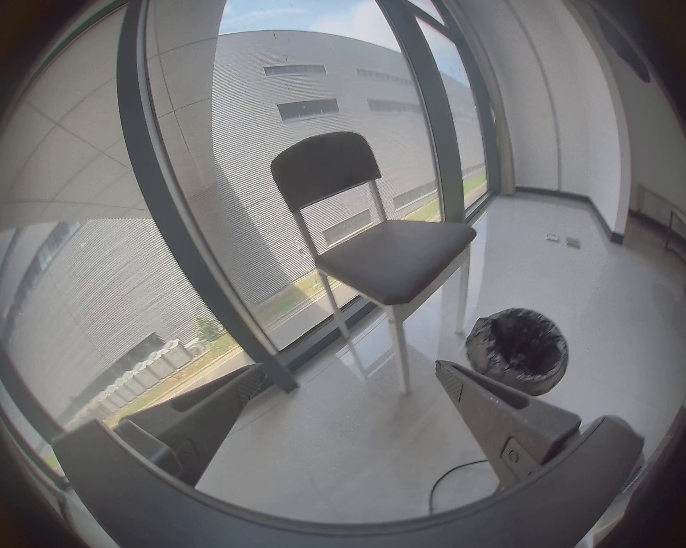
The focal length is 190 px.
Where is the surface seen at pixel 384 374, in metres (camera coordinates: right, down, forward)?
(0.157, 0.370, 0.626)

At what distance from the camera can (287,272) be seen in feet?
2.353

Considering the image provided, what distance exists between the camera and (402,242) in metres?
0.479

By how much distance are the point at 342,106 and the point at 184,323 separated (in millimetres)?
1088

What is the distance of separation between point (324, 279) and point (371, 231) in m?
0.238

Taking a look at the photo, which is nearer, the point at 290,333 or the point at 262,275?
the point at 262,275

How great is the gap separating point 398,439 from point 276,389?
0.504m

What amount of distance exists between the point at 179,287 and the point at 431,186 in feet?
4.905

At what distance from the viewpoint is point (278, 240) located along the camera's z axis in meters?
0.665

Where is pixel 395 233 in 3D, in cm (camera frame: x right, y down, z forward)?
(16.2, -12.6, 54.9)

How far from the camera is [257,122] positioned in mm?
497

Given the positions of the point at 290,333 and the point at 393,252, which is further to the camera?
the point at 290,333

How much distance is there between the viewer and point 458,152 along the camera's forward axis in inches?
38.21

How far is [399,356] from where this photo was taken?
1.430 ft

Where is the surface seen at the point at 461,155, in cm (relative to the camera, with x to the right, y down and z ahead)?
(111.2, -111.6, 134.6)

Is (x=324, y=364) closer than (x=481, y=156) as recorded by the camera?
Yes

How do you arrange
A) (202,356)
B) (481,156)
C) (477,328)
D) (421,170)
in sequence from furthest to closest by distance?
(481,156) → (421,170) → (202,356) → (477,328)

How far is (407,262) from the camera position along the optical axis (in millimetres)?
390

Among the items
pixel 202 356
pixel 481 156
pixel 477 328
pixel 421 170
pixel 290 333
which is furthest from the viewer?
pixel 481 156

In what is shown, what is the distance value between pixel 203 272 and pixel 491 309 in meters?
1.081

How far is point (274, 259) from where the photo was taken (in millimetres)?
674

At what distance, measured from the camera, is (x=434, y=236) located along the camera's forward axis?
1.497 feet

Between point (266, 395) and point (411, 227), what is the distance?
2.787ft
